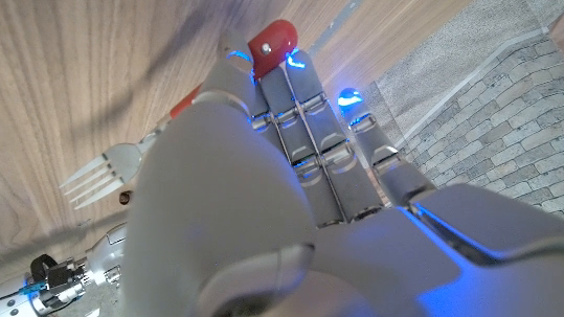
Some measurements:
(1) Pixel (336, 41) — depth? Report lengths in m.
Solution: 0.276 metres from the camera.
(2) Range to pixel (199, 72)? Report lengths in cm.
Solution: Around 20.2 centimetres.
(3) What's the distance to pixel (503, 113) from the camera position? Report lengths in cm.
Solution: I'd estimate 40.6 centimetres.
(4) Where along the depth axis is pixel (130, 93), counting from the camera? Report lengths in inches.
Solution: Looks like 7.2 inches.
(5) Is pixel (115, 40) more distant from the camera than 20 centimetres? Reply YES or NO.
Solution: NO
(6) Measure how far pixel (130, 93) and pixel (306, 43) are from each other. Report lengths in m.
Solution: I'd say 0.173 metres.
